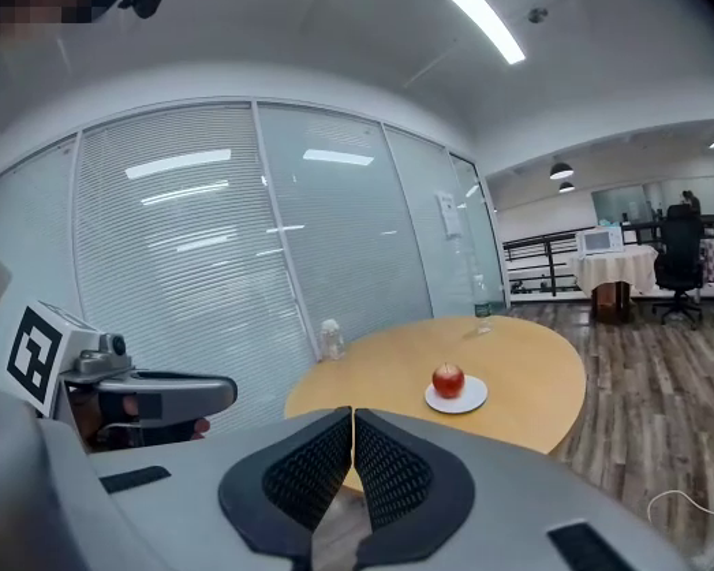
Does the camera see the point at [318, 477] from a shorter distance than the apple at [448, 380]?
yes
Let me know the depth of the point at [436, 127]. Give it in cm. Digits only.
209.6
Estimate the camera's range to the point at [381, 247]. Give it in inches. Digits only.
55.5
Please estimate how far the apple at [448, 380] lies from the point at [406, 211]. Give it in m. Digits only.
1.441
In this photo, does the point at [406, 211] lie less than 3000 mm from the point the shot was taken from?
yes
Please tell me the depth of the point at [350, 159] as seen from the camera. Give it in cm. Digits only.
133.9
